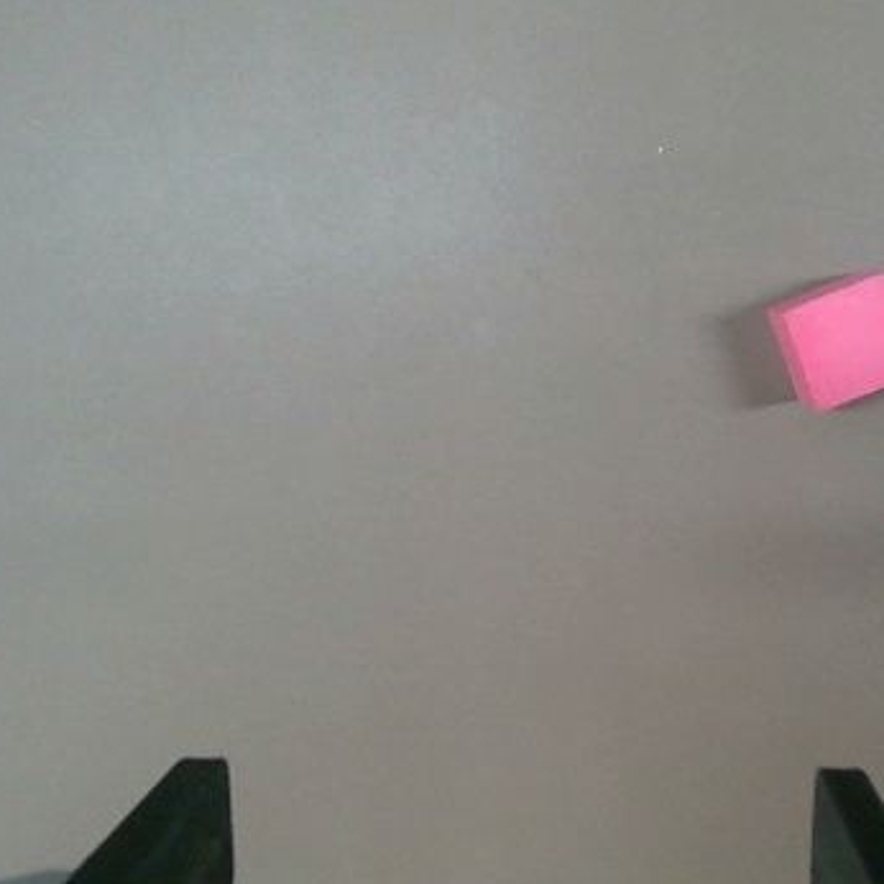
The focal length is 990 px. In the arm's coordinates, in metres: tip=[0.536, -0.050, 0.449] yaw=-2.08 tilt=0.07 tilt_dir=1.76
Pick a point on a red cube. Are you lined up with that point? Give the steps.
Red cube: at (844, 338)
Where the gripper would land: (606, 454)
Gap right in the picture: about 0.132 m
Gap up in the picture: about 0.069 m
Picture right, in the arm's axes = (cos(yaw), sin(yaw)) = (cos(-2.08), sin(-2.08)) = (-0.487, -0.873)
Picture up, in the arm's axes = (-sin(yaw), cos(yaw)) = (0.873, -0.487)
Move = gap right * picture right + gap up * picture up = 0.132 * (-0.487, -0.873) + 0.069 * (0.873, -0.487) = (-0.004, -0.149) m
New position = tip + move = (0.536, -0.050) + (-0.004, -0.149) = (0.532, -0.199) m
Length of the move = sqrt((-0.004)^2 + (-0.149)^2) = 0.149 m
Lined up (within 0.02 m)? 0.149 >= 0.02, so no
